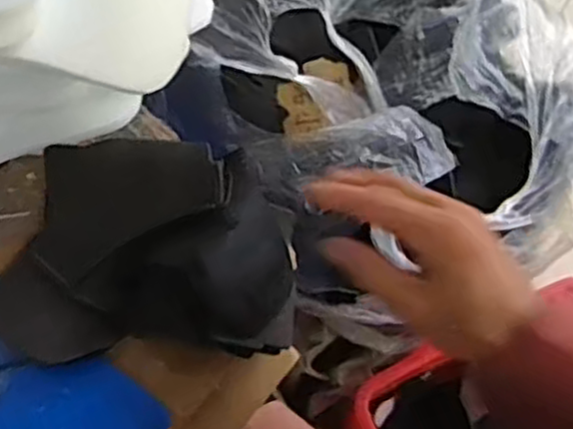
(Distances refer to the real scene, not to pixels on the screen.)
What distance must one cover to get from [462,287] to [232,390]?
191 millimetres

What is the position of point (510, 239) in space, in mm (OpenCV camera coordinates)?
(224, 30, 782)

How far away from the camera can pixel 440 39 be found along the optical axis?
0.764 m

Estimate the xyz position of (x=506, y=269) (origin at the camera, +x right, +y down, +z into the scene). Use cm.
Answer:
(11.7, 3.2, 41.2)

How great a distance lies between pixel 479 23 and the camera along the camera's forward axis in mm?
846

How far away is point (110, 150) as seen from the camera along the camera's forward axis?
0.519 m

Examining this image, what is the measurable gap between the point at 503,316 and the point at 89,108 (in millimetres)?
301

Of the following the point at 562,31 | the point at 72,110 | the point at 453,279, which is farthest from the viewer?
the point at 562,31

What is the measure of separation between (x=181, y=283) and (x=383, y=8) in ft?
1.573

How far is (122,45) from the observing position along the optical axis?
449mm

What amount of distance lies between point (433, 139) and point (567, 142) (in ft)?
0.467

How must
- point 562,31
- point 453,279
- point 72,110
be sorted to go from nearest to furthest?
1. point 453,279
2. point 72,110
3. point 562,31

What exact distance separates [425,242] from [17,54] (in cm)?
25.6

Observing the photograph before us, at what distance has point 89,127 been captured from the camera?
0.505 m

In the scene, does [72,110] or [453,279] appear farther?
[72,110]

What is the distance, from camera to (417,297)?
1.316 feet

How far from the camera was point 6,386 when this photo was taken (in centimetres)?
47.3

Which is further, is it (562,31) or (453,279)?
(562,31)

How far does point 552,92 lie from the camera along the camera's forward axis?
81.9 centimetres

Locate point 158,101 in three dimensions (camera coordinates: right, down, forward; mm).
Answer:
(-128, -111, 710)

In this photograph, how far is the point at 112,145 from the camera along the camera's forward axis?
20.49 inches

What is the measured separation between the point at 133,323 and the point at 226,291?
73 millimetres
